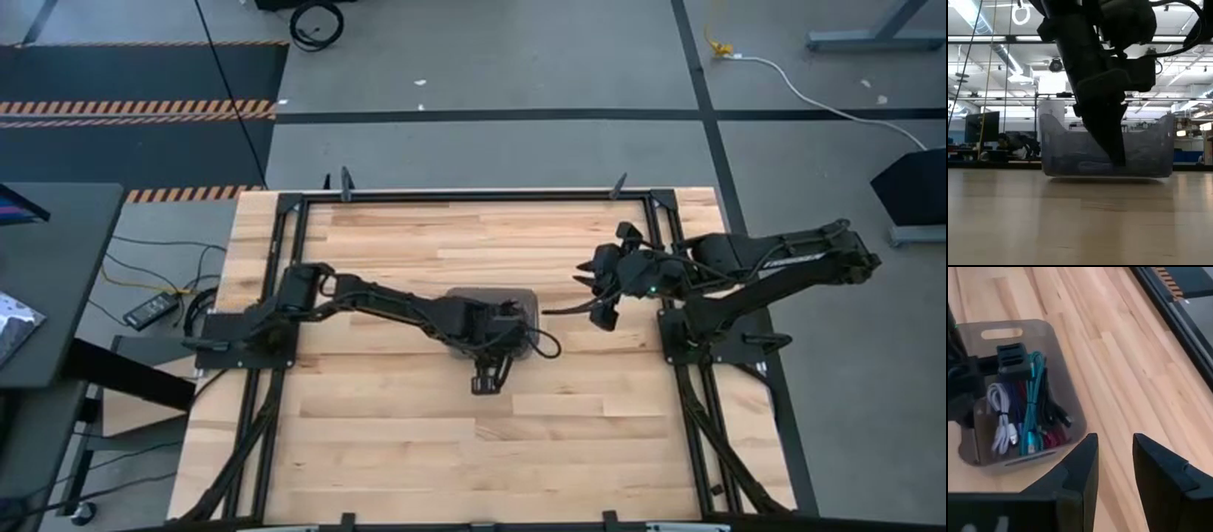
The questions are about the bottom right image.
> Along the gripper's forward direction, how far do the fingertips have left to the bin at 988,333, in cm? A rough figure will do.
34 centimetres
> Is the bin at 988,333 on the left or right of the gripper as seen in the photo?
Left
